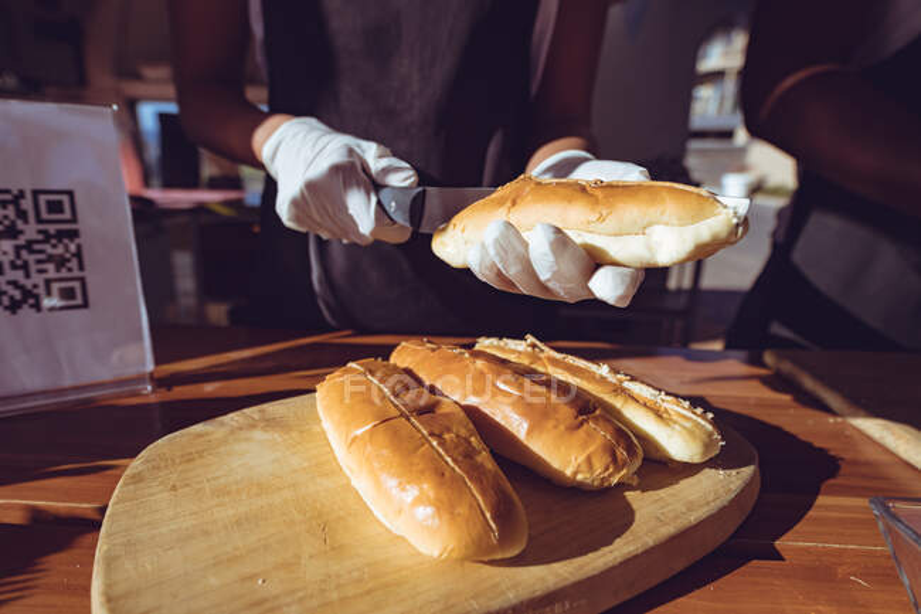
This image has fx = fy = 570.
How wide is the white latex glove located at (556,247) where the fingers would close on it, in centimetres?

About 9.9 centimeters

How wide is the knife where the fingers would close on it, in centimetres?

About 2.9 centimeters

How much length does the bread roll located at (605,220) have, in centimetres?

About 16.2 centimeters

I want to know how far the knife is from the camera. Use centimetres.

About 36.2 centimeters

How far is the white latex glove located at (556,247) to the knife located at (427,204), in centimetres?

About 10.1 centimeters

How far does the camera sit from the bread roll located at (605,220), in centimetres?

About 30.7 centimeters

